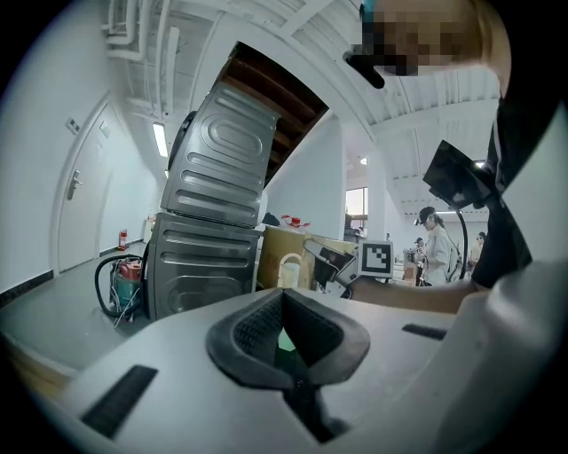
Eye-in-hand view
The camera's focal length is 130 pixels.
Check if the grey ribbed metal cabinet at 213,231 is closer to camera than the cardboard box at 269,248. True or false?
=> True
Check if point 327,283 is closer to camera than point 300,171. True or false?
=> True
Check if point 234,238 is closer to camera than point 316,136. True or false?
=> True
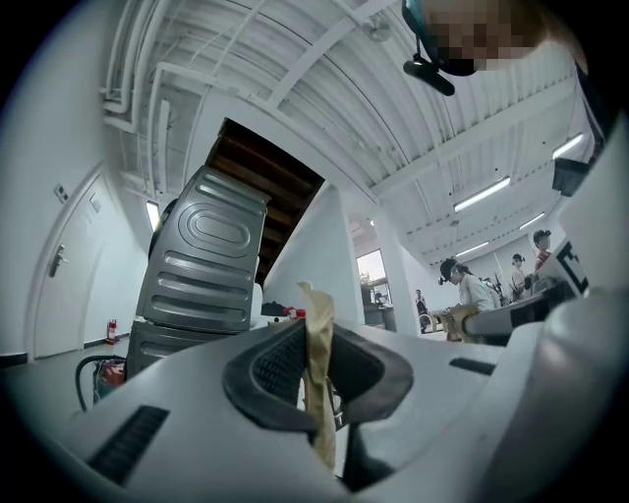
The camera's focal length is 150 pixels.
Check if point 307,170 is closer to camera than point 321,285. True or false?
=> False
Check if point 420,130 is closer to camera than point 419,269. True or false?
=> True
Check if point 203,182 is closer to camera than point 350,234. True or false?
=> True
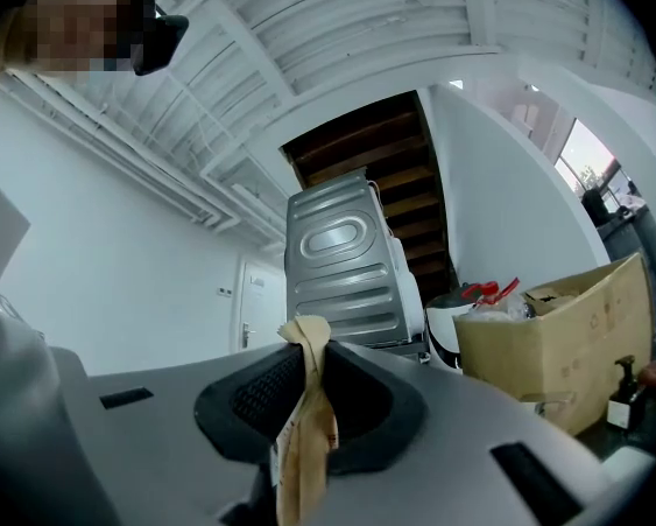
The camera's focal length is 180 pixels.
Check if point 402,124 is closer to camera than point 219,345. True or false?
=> True
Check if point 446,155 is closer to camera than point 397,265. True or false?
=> False
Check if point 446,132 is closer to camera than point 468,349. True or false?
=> False
